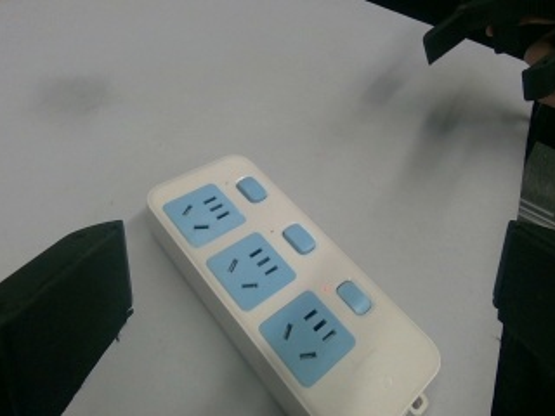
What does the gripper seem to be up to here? It seems to be reaching toward a power strip, perhaps to handle it or use it.
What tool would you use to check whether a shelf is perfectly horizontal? A spirit level.
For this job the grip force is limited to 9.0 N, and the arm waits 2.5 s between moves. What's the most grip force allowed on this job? 9.0 N
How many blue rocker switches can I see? Three switches.
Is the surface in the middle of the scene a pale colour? Yes, it's pale grey.
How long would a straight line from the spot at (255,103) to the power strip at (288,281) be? ~19 cm
